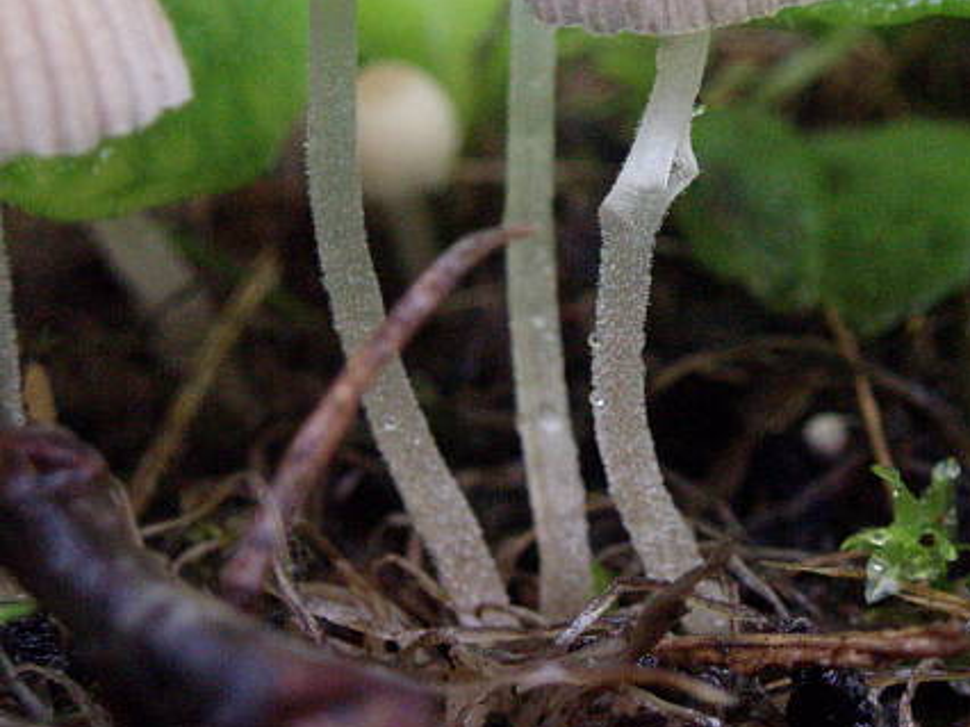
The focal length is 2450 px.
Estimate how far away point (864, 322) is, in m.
0.11
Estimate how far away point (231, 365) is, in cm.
11.2
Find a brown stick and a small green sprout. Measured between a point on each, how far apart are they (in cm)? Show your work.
Brown stick: at (344, 409), depth: about 7.1 cm
Small green sprout: at (918, 536), depth: about 8.8 cm
Difference across the image: about 2.0 cm
Depth difference = 8.8 - 7.1 = 1.7 cm
Straight-line distance = sqrt(difference across the image^2 + depth difference^2) = sqrt(2.0^2 + 1.7^2) = 2.6 cm
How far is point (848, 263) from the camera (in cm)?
11.3
